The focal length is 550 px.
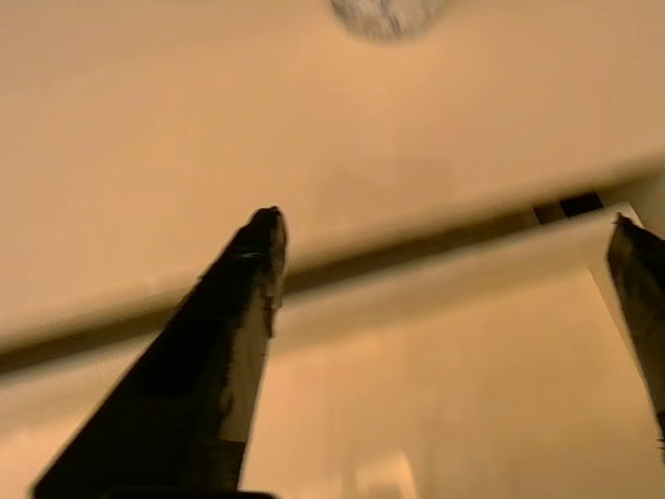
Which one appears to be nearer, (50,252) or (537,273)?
(50,252)

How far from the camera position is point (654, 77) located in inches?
11.42

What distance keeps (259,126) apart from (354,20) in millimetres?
83

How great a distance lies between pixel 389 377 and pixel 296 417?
66 mm

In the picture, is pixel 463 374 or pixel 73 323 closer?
pixel 73 323

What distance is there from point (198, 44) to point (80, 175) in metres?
0.10

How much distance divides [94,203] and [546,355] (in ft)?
0.94

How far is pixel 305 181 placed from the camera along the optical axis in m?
0.28

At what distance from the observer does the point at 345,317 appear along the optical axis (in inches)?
13.41

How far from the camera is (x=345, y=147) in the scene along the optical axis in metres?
0.28

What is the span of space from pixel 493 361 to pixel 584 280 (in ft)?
0.30

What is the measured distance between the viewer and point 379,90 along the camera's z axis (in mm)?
300

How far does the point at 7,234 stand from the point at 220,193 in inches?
3.93

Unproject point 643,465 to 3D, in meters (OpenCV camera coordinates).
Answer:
(0.197, 0.137, 0.324)

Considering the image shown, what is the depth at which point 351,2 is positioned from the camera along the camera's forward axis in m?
0.30

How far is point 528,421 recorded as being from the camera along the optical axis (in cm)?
34.3

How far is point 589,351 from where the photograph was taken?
35.8cm

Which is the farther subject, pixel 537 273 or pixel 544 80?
pixel 537 273

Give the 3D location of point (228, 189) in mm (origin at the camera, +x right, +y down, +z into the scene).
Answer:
(-50, -29, 279)

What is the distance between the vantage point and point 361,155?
0.925 ft

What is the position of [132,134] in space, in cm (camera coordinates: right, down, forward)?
(-10.1, -5.9, 29.8)
